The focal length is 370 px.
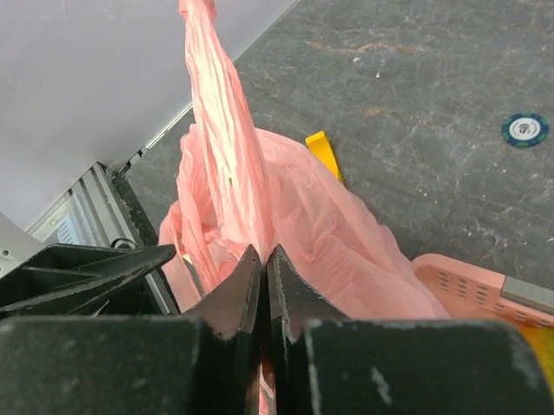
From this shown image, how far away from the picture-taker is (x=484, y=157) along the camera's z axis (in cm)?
39.2

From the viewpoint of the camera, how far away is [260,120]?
0.551 metres

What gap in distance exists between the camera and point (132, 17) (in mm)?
570

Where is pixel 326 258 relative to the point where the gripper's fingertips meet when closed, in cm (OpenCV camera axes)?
(2.9, 0.7, 3.4)

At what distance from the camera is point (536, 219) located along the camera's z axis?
13.78 inches

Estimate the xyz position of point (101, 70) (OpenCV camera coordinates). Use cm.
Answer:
(-28.2, -22.1, 59.3)

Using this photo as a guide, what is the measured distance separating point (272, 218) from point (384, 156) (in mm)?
341

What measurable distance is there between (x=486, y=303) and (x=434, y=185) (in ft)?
0.452

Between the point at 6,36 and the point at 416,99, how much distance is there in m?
0.549

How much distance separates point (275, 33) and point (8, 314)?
0.576 metres

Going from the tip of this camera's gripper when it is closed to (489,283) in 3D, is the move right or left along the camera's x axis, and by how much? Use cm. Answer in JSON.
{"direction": "right", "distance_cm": 15.8}

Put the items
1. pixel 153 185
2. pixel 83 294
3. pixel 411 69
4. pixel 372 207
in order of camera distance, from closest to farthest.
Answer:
pixel 83 294
pixel 372 207
pixel 411 69
pixel 153 185

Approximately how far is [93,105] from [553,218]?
65.3 cm

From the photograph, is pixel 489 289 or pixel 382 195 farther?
pixel 382 195

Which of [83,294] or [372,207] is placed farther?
[372,207]

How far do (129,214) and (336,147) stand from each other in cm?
35.8

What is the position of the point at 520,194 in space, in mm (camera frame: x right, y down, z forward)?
(235, -12, 364)

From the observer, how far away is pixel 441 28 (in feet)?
1.574

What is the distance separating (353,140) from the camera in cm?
46.9

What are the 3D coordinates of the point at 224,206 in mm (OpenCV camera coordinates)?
(-21, 0, 148)

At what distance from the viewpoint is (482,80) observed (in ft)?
1.401

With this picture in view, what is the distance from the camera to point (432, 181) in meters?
0.406

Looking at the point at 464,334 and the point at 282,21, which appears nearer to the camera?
the point at 464,334

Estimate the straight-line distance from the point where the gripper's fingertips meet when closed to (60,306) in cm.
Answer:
10.5

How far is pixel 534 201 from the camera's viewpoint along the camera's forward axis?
1.171 feet

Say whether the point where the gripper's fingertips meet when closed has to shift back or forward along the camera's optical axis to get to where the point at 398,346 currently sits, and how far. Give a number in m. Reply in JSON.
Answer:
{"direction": "back", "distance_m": 0.117}

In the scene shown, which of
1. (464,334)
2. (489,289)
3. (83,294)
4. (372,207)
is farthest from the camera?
(372,207)
